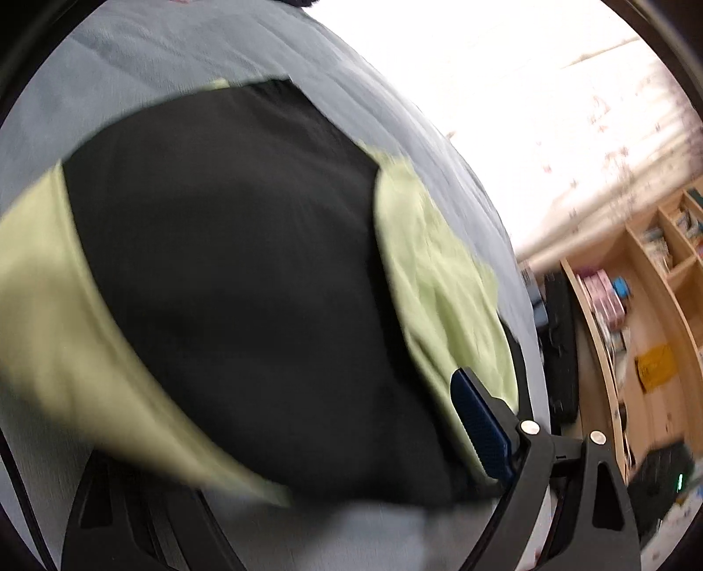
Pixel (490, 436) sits 74 mm from the camera.
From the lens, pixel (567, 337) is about 827 mm away.
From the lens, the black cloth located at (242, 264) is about 99 mm away.
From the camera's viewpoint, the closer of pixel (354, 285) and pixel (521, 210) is pixel (354, 285).
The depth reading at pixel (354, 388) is 116 mm.
